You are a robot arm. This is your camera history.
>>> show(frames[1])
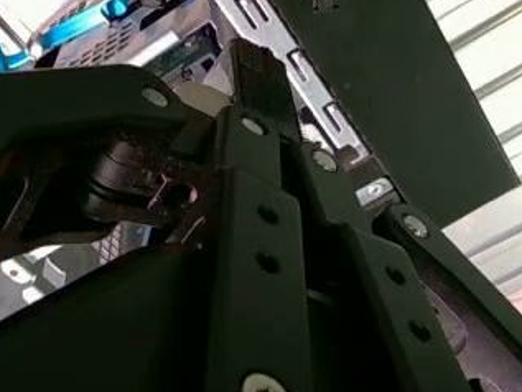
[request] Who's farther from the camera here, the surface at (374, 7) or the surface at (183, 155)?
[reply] Probably the surface at (374, 7).
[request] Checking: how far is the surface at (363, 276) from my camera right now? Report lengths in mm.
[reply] Looks like 96 millimeters.
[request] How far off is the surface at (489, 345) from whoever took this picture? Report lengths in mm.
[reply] Depth: 111 millimeters.
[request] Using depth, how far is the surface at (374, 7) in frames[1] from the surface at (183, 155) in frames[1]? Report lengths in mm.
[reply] Around 95 millimeters, point to point.
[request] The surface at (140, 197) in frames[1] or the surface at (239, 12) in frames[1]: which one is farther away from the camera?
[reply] That's the surface at (239, 12) in frames[1].
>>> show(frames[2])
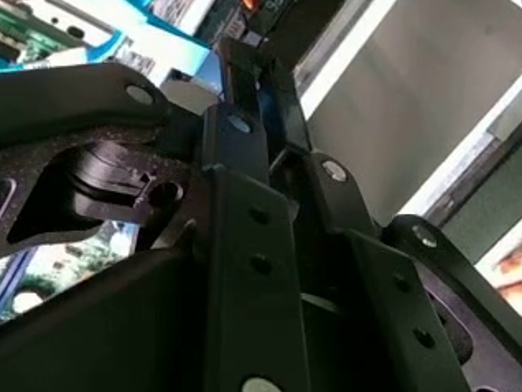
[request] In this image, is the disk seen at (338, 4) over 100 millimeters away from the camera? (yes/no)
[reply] Yes.
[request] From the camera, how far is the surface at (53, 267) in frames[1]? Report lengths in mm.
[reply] 262 millimeters, roughly.
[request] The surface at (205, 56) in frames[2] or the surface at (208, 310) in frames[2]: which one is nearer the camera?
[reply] Looks like the surface at (208, 310) in frames[2].
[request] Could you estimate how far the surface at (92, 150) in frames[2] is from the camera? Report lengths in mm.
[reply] 104 millimeters.
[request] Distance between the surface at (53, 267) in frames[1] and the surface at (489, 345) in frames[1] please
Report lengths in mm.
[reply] My estimate is 193 millimeters.
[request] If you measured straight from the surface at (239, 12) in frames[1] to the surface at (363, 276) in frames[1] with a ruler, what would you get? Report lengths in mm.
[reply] Roughly 110 millimeters in a straight line.
